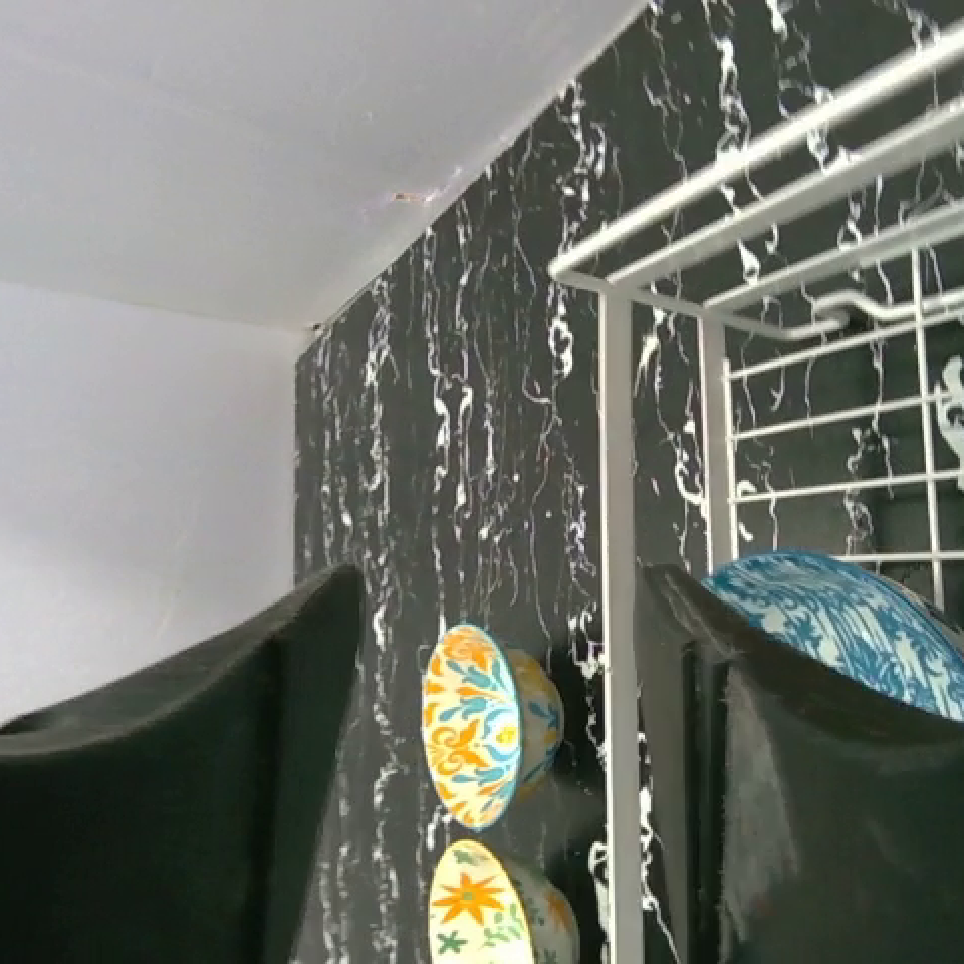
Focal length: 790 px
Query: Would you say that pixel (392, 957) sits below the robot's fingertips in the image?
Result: yes
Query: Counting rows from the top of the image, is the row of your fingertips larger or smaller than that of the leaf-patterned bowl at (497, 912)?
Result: smaller
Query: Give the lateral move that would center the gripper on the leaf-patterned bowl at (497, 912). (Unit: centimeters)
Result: 1.9 centimeters left
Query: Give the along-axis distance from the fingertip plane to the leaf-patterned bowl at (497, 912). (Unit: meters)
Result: 0.026 meters
